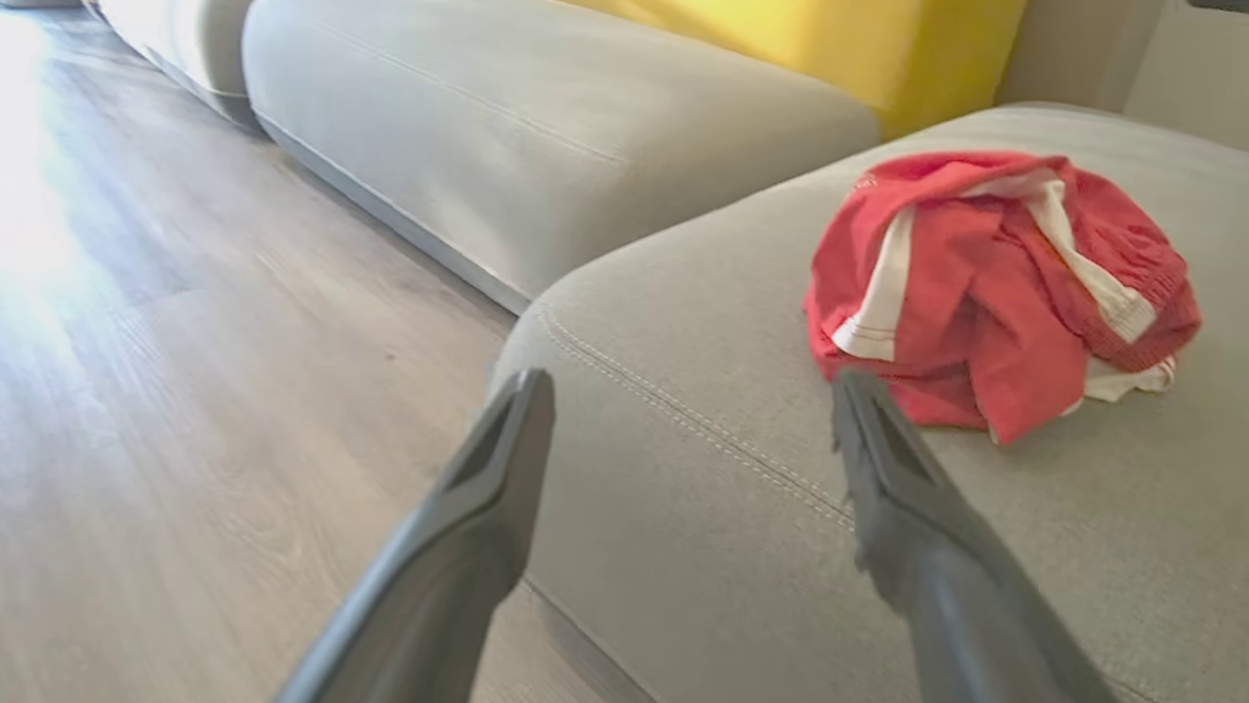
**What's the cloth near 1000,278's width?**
about 6.2 inches

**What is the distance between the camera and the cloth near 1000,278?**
about 14.7 inches

